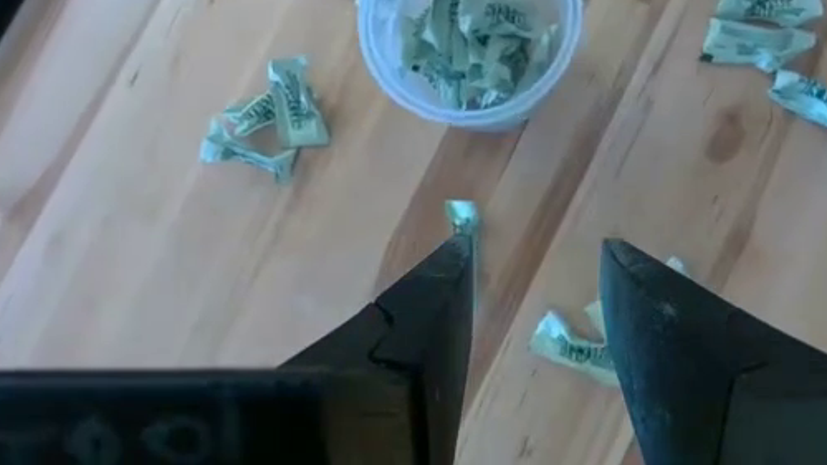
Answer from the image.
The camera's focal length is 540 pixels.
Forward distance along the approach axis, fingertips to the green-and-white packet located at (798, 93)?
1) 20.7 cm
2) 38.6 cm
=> 1) 20.7 cm
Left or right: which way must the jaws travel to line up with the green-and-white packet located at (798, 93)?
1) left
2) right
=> 2) right
